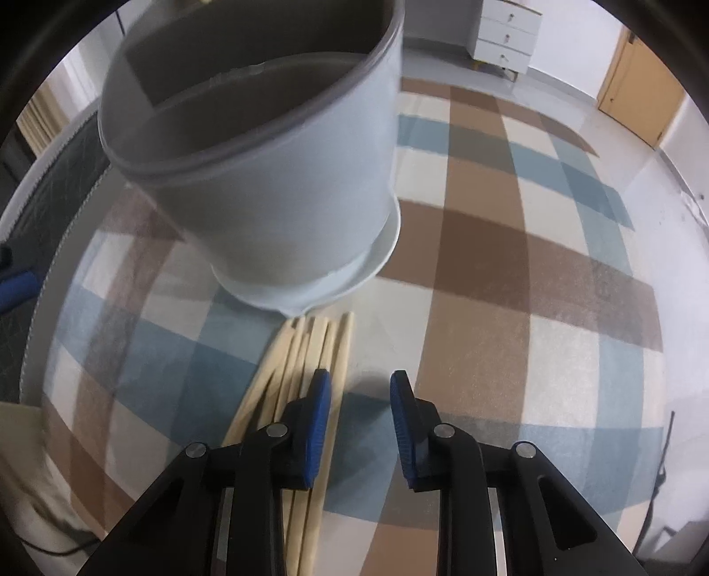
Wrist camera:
<question>Tell me if the checked tablecloth at (x=509, y=275) is farther away than the grey divided utensil holder at (x=265, y=177).
[1] No
[2] Yes</question>
<answer>[2]</answer>
<question>If I'm looking through this camera, how far away is the spot at pixel (x=249, y=442)?
[1] 7.2 cm
[2] 4.2 cm
[3] 2.4 cm
[4] 12.3 cm</question>
<answer>[1]</answer>
<question>From this vantage point, how far off is the spot at pixel (x=584, y=208)?
[1] 17.6 cm
[2] 162.0 cm
[3] 36.8 cm
[4] 77.3 cm</question>
<answer>[1]</answer>
<question>How far apart are the grey divided utensil holder at (x=265, y=177) and the checked tablecloth at (x=509, y=275) in real space, point to point?
[1] 14.8 cm
[2] 28.9 cm</question>
<answer>[1]</answer>
<question>Where along the depth axis is the spot at pixel (x=238, y=433), counting from the camera?
[1] 5.6 cm
[2] 24.9 cm
[3] 11.8 cm
[4] 2.6 cm</question>
<answer>[3]</answer>
<question>the spot at pixel (x=286, y=253) further than 20 cm from cam
[1] No
[2] Yes</question>
<answer>[1]</answer>
<question>The spot at pixel (x=286, y=253) and the spot at pixel (x=518, y=490): distance?
[1] 10.8 cm
[2] 17.8 cm</question>
<answer>[1]</answer>
